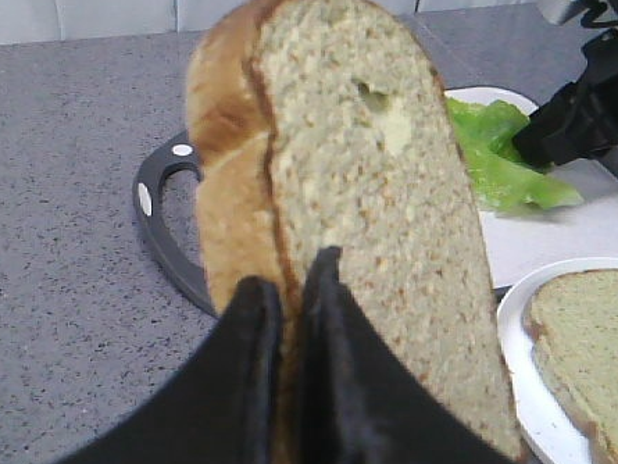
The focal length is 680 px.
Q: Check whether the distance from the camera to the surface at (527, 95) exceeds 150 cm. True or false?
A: False
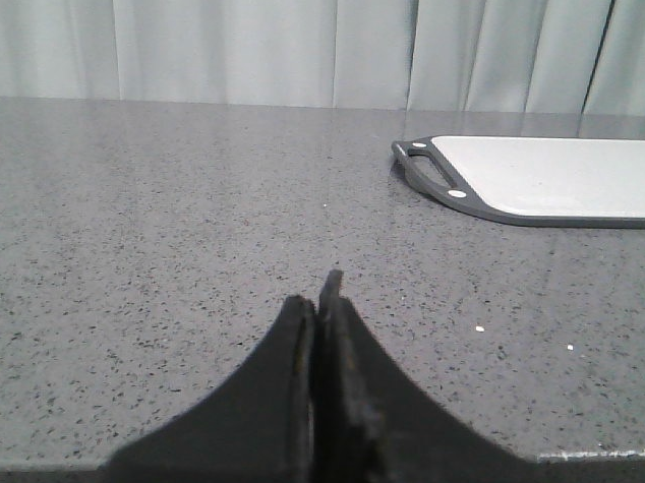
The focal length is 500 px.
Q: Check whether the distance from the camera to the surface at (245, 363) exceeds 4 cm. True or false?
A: True
